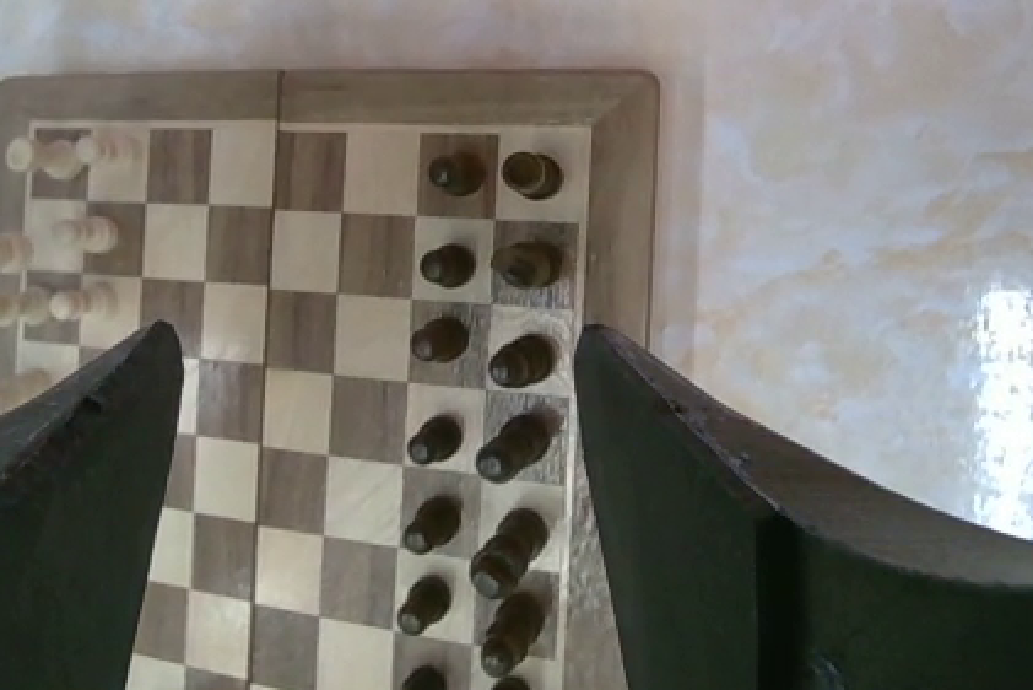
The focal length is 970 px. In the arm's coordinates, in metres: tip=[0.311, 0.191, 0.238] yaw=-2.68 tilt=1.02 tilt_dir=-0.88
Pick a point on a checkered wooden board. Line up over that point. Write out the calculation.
Checkered wooden board: at (280, 224)
Going straight down, the gripper lands at: (596, 334)
Error right in the picture ~ -0.116 m
Error up in the picture ~ 0.041 m
Picture right, in the arm's axes = (cos(yaw), sin(yaw)) = (cos(-2.68), sin(-2.68)) = (-0.895, -0.445)
Picture up, in the arm's axes = (-sin(yaw), cos(yaw)) = (0.445, -0.895)
Move = error right * picture right + error up * picture up = -0.116 * (-0.895, -0.445) + 0.041 * (0.445, -0.895) = (0.122, 0.015) m
Goal = tip + move = (0.311, 0.191) + (0.122, 0.015) = (0.433, 0.206) m
Length of the move = sqrt(0.122**2 + 0.015**2) = 0.123 m
Lined up before the move (within 0.02 m)? 0.123 >= 0.02, so no
